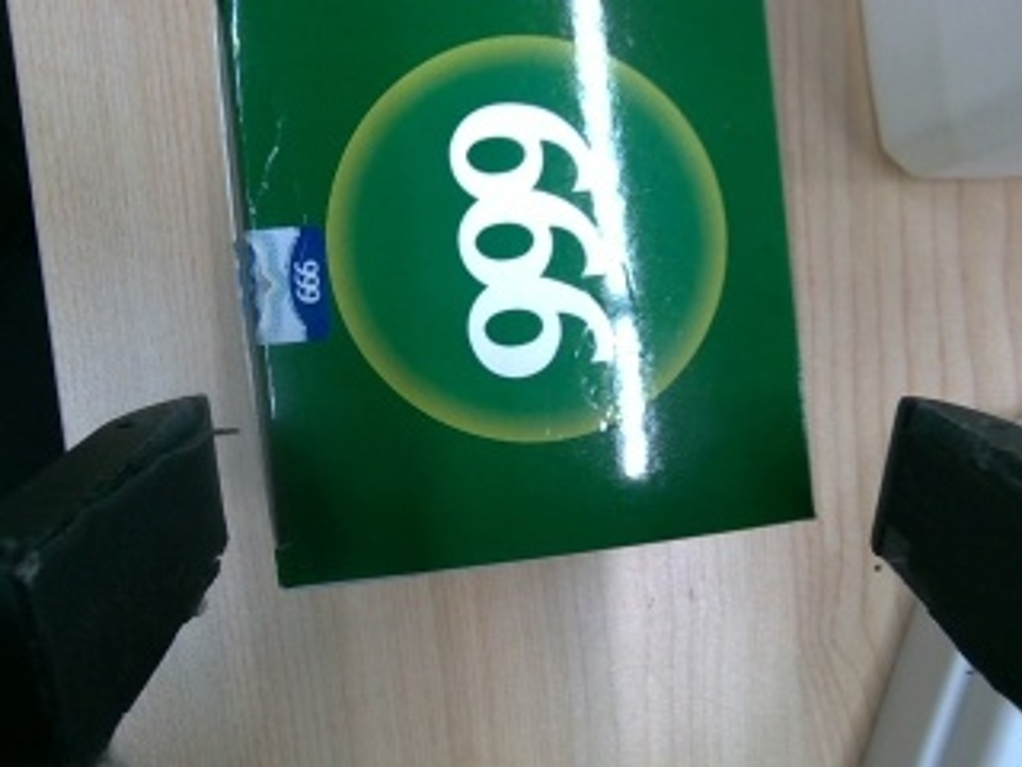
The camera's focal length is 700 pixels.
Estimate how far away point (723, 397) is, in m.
0.096
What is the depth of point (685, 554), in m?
0.173
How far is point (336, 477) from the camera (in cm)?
9.2
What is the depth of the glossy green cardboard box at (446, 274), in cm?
9.5
